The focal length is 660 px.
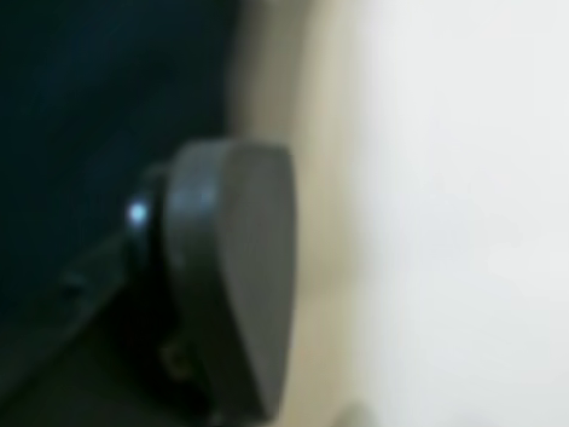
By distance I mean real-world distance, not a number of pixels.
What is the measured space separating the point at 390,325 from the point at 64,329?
0.117 meters

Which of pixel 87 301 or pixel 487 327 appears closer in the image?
pixel 87 301

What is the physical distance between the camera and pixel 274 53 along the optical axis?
0.683 feet

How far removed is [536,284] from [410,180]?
0.048 metres

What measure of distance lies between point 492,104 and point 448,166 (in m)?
0.025

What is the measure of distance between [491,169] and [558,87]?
3.6cm

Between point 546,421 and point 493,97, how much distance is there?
0.098 m

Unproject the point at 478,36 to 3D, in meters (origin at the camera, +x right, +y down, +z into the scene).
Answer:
(0.061, -0.056, 0.203)

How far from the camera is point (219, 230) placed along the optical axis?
0.277 feet

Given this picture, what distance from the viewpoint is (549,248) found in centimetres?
18.3

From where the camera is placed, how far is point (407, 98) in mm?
200

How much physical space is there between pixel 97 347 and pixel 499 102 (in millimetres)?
153

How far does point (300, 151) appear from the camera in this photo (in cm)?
19.9

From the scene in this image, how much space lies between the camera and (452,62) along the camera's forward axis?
20.2 centimetres

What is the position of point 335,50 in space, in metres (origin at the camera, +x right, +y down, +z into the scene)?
(0.016, -0.050, 0.207)

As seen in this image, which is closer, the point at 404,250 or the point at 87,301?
the point at 87,301

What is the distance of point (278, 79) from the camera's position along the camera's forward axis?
0.675ft

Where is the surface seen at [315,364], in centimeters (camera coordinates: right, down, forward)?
(0.9, 4.1, 18.0)

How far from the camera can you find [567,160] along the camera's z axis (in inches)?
7.45

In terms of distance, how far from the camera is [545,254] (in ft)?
0.598

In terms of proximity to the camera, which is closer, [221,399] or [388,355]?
[221,399]
